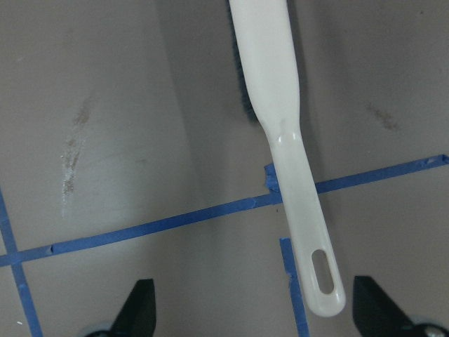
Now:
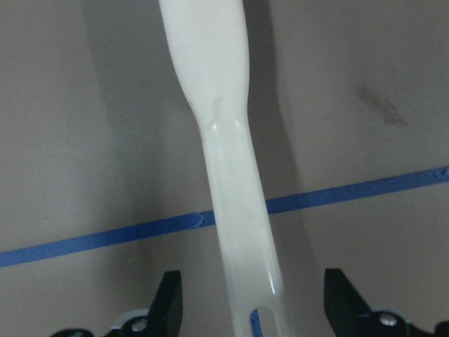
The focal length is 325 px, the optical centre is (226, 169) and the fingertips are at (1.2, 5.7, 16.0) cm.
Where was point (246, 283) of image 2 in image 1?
[307, 237]
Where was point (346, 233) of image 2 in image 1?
[361, 208]
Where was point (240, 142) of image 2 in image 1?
[297, 148]
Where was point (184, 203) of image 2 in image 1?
[242, 191]
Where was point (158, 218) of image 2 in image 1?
[222, 203]
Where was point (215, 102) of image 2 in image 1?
[280, 122]
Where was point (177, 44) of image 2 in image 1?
[253, 83]
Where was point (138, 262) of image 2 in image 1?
[207, 236]
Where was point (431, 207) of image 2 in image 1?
[418, 187]
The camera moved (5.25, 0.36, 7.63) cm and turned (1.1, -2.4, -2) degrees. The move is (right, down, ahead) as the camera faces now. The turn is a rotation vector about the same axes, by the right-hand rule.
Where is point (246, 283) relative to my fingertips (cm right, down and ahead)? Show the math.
Match in image 1: (307, 237)
Lens distortion: small
Without the rotation = (307, 237) rotated by (-1.1, 2.4, 2) degrees = (319, 247)
Disparity in x = 319 - 246 = 73 px
Pixels from centre = 319 - 226 = 93 px
Depth = (focal length * move right - pixels from centre * move ahead) / disparity = (325 * 5.25 - 93 * 7.63) / 73 = (1706.25 - 709.59) / 73 = 996.66 / 73 = 13.7 cm
Right of the camera = (x - centre x) * depth / focal length = (246 - 226) * 13.7 / 325 = 0.8 cm
Down from the camera = (y - centre y) * depth / focal length = (283 - 169) * 13.7 / 325 = 4.8 cm
From the fingertips = (right, down, depth) - fingertips = (0.8, 4.8, 13.7) - (1.2, 5.7, 16.0) = (-0.4, -0.9, -2.3) cm
Between the fingers? maybe
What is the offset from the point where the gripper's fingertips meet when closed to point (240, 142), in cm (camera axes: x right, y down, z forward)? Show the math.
Match in image 1: (297, 148)
Lens distortion: small
Without the rotation = (297, 148) rotated by (-1.1, 2.4, 2) degrees = (312, 157)
Disparity in x = 312 - 240 = 72 px
Pixels from centre = 312 - 226 = 86 px
Depth = (focal length * move right - pixels from centre * move ahead) / disparity = (325 * 5.25 - 86 * 7.63) / 72 = (1706.25 - 656.18) / 72 = 1050.07 / 72 = 14.6 cm
Right of the camera = (x - centre x) * depth / focal length = (240 - 226) * 14.6 / 325 = 0.6 cm
Down from the camera = (y - centre y) * depth / focal length = (142 - 169) * 14.6 / 325 = -1.2 cm
From the fingertips = (right, down, depth) - fingertips = (0.6, -1.2, 14.6) - (1.2, 5.7, 16.0) = (-0.6, -6.9, -1.4) cm
Between the fingers? no
